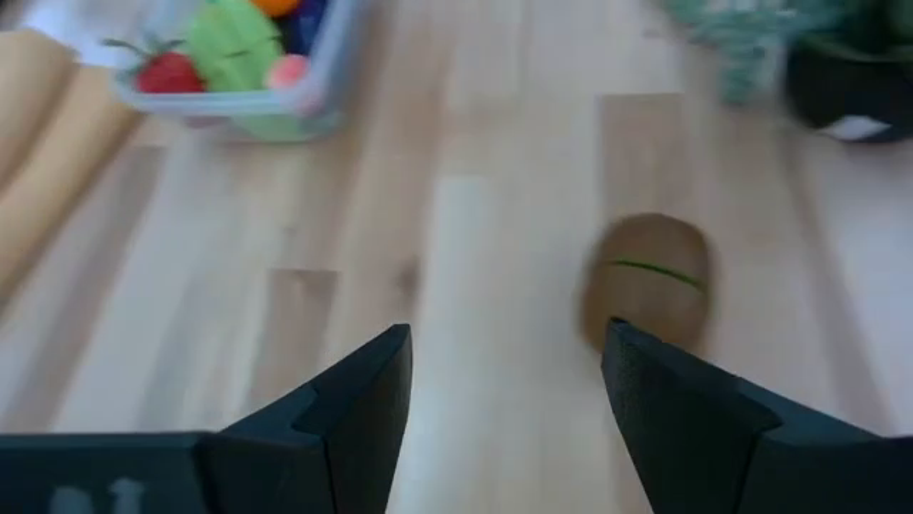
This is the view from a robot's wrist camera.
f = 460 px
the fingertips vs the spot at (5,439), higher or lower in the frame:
higher
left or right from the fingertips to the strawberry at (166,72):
left
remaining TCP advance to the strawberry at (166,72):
0.161 m
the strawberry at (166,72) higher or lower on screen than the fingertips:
higher
